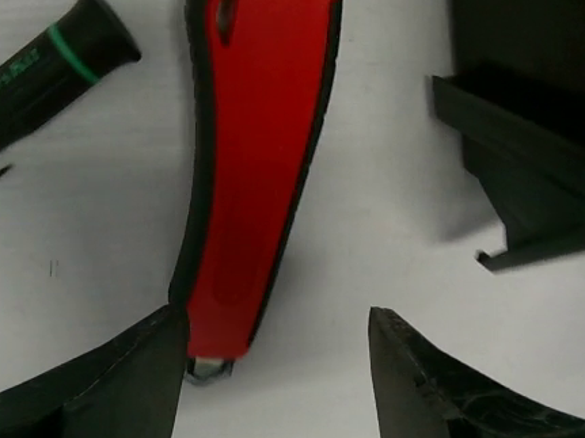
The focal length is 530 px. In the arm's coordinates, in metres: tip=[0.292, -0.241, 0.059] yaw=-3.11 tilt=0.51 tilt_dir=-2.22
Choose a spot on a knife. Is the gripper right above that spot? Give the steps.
Knife: at (258, 133)
Going straight down, the gripper lands at: (252, 277)
Offset right in the image ≈ 0.001 m
Offset up in the image ≈ 0.047 m
Image right, in the arm's axes = (cos(yaw), sin(yaw)) = (cos(-3.11), sin(-3.11)) = (-1.000, -0.032)
Image up, in the arm's axes = (-sin(yaw), cos(yaw)) = (0.032, -1.000)
Move = offset right * image right + offset up * image up = 0.001 * (-1.000, -0.032) + 0.047 * (0.032, -1.000) = (0.001, -0.047) m
Goal = tip + move = (0.292, -0.241) + (0.001, -0.047) = (0.293, -0.288) m
Length of the move = sqrt(0.001^2 + (-0.047)^2) = 0.047 m
Lined up (within 0.02 m)? 0.047 >= 0.02, so no
